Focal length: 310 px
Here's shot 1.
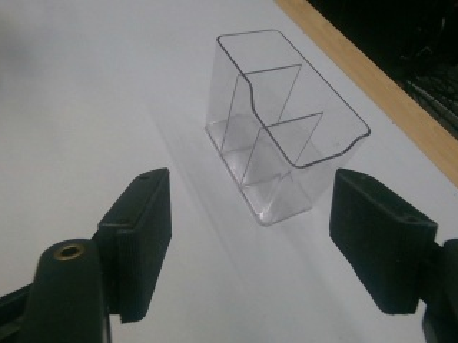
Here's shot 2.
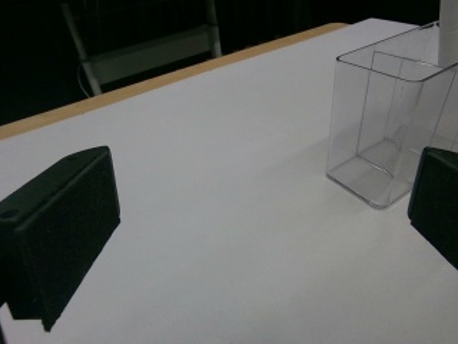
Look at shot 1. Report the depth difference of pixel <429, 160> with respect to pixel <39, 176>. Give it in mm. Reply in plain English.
The gap is 106 millimetres.
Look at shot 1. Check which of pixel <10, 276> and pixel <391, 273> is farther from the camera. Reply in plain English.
Pixel <10, 276> is farther.
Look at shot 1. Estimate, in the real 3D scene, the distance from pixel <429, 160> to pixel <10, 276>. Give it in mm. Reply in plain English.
Just about 417 millimetres.
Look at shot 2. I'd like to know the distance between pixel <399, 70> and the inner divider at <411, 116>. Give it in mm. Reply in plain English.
It comes to 57 millimetres.
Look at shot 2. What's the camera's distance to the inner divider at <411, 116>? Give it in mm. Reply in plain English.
Around 188 millimetres.
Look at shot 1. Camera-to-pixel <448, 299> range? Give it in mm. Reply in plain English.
Estimated at 61 millimetres.
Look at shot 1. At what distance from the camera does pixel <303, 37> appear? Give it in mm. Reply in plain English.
I'd say 477 millimetres.
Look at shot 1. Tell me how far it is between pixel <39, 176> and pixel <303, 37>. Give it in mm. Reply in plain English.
I'd say 410 millimetres.
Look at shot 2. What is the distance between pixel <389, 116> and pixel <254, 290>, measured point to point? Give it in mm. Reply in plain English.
roughly 142 millimetres
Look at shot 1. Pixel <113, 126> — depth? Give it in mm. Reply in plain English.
Its depth is about 303 millimetres.
